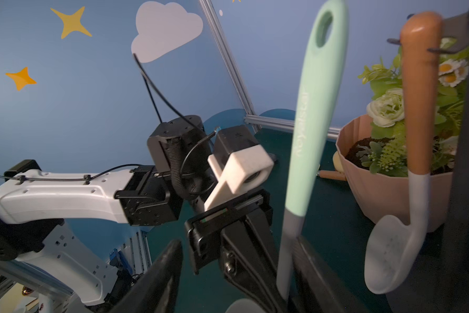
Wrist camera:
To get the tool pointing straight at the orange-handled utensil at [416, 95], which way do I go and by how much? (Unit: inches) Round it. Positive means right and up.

6, 2

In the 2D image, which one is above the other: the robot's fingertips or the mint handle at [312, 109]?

the mint handle at [312, 109]

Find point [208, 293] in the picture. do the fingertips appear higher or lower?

higher

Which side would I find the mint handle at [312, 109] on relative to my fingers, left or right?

right

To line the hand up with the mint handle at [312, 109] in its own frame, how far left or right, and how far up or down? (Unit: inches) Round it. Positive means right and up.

1, 3

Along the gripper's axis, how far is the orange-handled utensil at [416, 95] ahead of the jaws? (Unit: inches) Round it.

3

